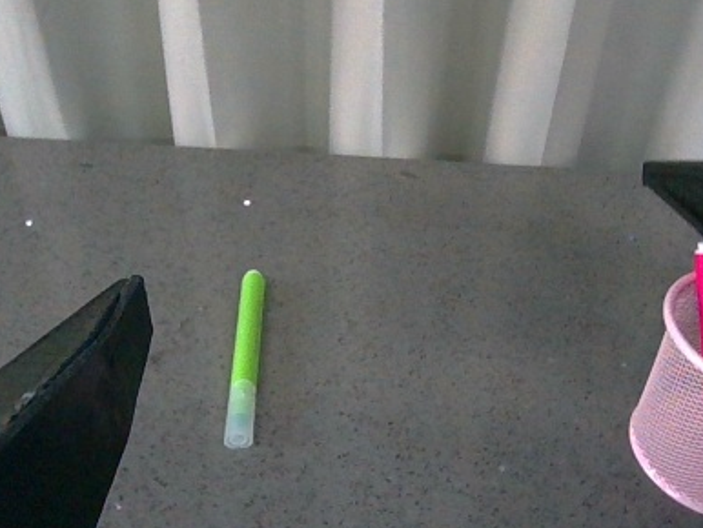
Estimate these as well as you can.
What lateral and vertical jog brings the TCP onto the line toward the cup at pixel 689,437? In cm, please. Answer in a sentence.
I'd say 15.2 centimetres to the right and 23.5 centimetres down.

